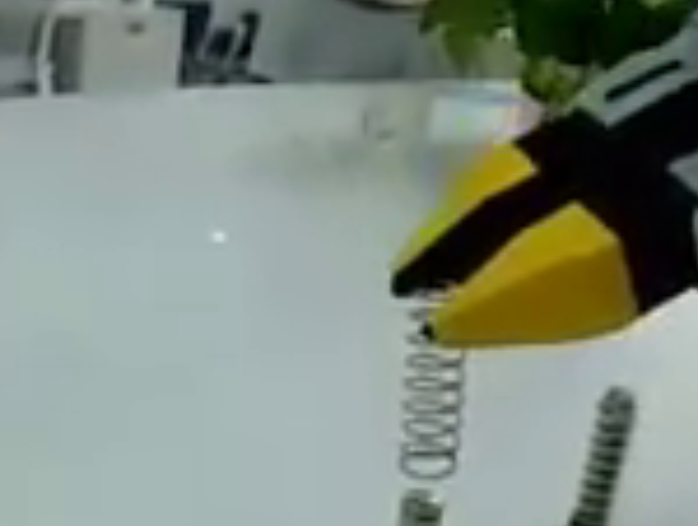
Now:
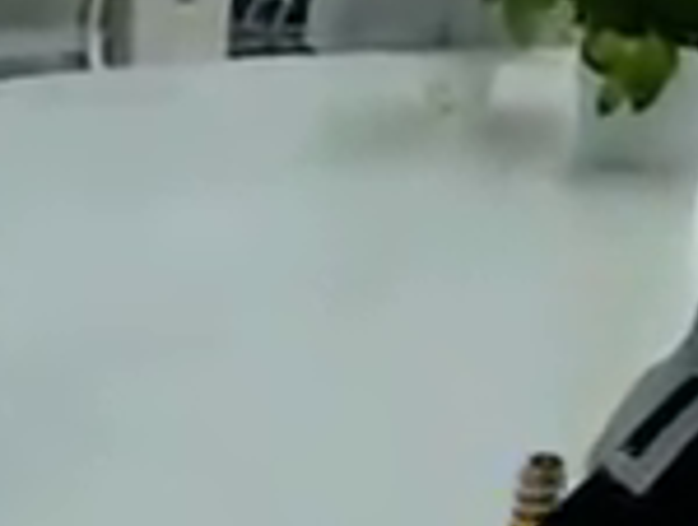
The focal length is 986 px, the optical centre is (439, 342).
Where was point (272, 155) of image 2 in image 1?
[205, 184]
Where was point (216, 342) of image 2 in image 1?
[128, 371]
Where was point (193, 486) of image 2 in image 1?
[89, 521]
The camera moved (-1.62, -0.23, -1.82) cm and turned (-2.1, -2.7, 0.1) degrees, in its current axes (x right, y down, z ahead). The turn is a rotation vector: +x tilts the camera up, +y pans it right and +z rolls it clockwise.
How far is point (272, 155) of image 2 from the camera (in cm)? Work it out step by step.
Same point in image 1: (205, 184)
Lens distortion: too large to triangulate
Depth ≈ 83.5 cm
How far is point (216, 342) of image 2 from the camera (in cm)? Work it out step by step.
Same point in image 1: (128, 371)
Lens distortion: too large to triangulate
Depth ≈ 47.0 cm
